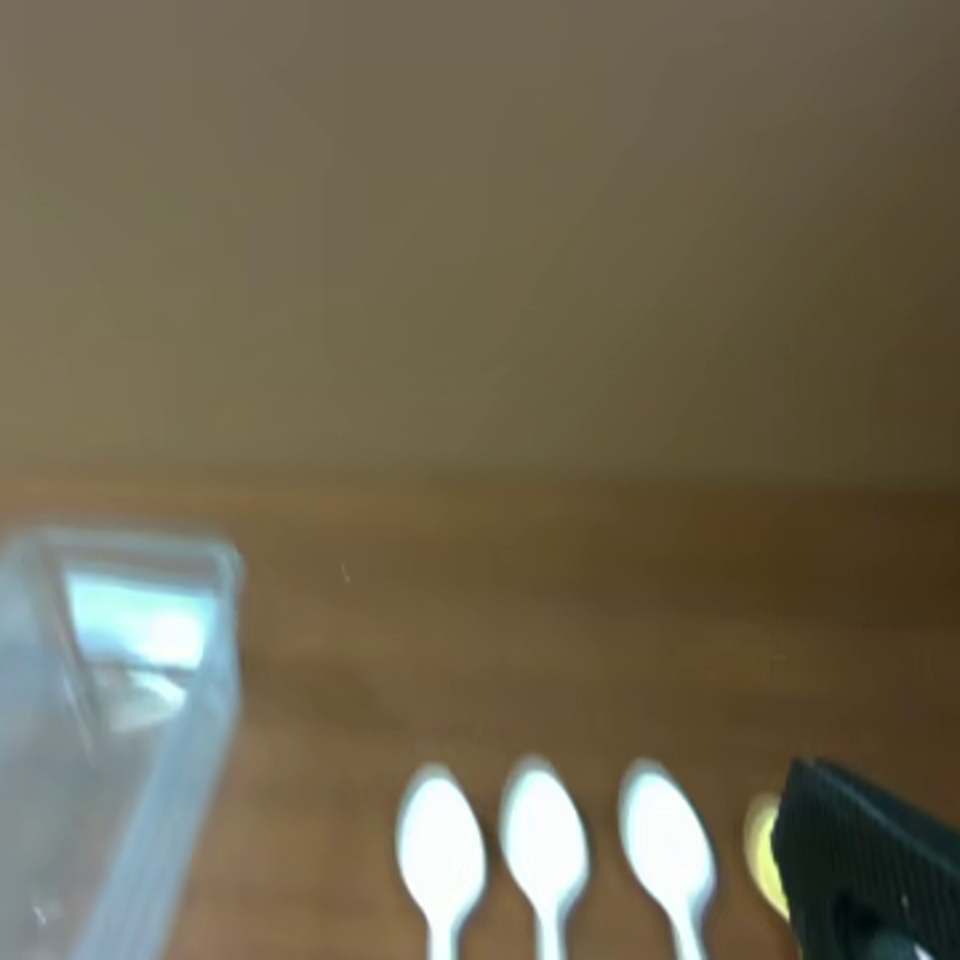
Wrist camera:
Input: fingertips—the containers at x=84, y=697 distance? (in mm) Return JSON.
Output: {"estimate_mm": 437}
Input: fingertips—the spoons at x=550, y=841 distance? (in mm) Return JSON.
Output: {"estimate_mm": 355}
